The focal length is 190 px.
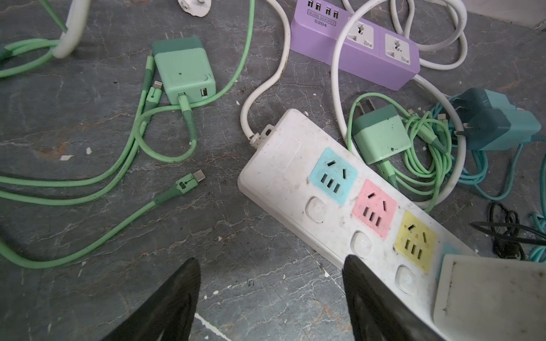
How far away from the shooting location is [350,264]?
8.7cm

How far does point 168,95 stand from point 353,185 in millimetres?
166

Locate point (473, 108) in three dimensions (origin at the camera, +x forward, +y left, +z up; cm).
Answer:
(22.0, -23.2, 5.7)

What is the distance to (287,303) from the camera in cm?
14.8

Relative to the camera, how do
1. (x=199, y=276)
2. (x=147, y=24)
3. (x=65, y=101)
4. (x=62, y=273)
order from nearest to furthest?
(x=199, y=276)
(x=62, y=273)
(x=65, y=101)
(x=147, y=24)

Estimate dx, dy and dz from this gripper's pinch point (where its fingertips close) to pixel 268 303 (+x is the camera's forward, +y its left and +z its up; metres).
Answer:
(0.050, 0.003, -0.050)

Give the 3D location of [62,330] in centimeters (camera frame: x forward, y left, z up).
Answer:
(11.6, 12.7, -9.6)

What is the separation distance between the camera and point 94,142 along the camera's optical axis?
0.15 metres

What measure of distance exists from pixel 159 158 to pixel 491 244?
347 mm

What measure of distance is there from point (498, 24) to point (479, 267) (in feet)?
1.67

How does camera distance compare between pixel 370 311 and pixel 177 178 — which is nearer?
pixel 370 311

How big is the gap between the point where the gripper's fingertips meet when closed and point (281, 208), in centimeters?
4.8

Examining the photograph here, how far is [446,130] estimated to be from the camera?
0.22m

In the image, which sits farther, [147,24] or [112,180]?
[147,24]

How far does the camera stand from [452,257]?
0.15 m

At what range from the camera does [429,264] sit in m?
0.15

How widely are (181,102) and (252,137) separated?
6.4 cm

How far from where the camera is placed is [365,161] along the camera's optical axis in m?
0.19

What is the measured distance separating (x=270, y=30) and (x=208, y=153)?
160 mm

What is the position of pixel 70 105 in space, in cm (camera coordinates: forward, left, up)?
(15.3, 16.2, 4.2)

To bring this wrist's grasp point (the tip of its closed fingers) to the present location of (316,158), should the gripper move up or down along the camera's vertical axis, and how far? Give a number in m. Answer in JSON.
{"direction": "up", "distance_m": 0.053}

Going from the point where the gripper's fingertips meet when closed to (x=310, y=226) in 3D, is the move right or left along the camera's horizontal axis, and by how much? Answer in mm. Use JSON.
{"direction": "right", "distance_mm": 28}

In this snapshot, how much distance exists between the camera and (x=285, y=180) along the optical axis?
0.472 ft

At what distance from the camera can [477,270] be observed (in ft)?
0.44

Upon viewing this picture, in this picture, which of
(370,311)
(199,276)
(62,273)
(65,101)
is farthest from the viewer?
(65,101)

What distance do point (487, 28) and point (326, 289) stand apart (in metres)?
0.54

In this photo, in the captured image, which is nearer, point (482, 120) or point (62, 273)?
point (62, 273)
